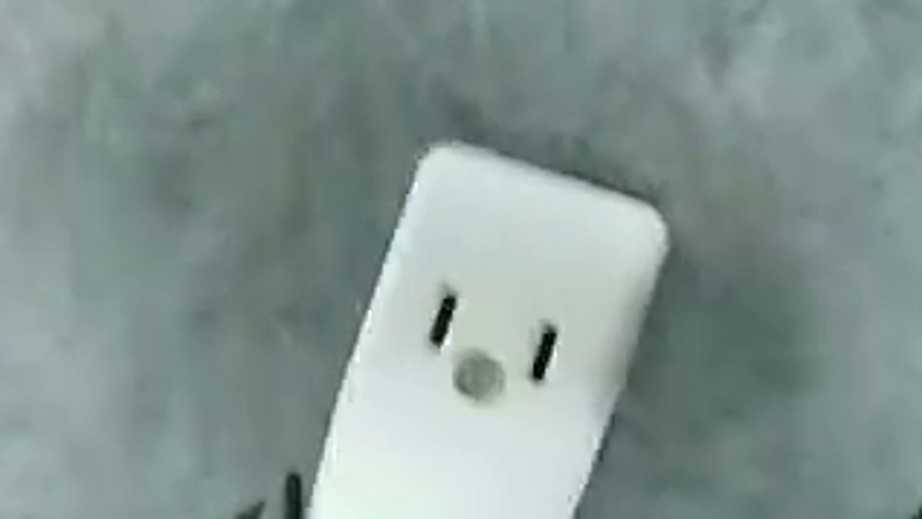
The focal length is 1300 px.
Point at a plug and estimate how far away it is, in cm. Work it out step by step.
Location: (520, 273)
Edge pixels: (348, 367), (594, 452)
Size in the image = √((594 − 348)² + (452 − 367)²) = 260 px
Real size ≈ 3.0 cm
Depth = focal length × real size ÷ size in the image = 1300 × 3.0 ÷ 260 = 15.0 cm
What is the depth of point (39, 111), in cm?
17.0
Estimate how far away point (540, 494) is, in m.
0.147
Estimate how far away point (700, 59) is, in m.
0.152
